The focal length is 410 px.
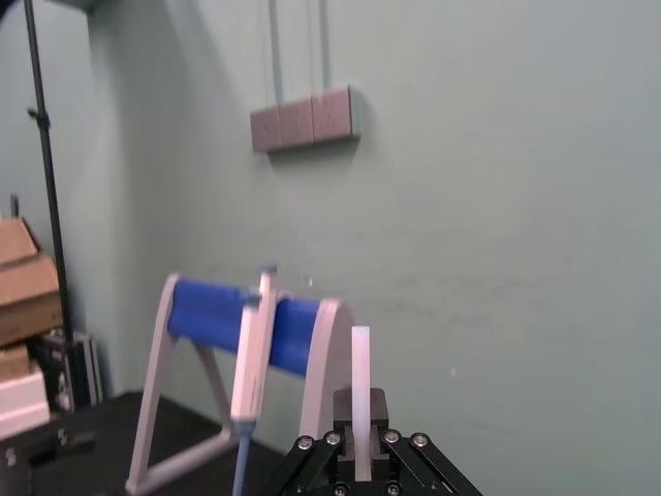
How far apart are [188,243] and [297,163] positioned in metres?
0.460

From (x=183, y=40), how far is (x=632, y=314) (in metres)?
1.141

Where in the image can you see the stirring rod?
(360,397)

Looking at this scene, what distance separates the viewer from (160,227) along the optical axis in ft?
3.999

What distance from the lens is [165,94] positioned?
1.126 m

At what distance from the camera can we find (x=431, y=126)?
0.690 metres

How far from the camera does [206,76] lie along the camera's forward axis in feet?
3.330

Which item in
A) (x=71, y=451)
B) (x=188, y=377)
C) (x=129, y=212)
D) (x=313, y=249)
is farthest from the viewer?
(x=129, y=212)

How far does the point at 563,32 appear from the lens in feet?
1.845

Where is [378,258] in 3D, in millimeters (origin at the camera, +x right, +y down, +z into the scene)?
(84, 8, 783)

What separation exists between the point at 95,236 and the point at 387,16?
129.4 cm

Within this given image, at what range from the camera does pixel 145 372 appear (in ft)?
4.567

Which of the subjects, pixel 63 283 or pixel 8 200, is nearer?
pixel 63 283

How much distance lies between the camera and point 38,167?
1.758 m

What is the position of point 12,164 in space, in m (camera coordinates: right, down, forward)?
(-1.545, -0.431, 1.935)

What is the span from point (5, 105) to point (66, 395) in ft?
4.602

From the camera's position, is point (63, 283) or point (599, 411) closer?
point (599, 411)

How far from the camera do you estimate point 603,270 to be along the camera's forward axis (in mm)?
568
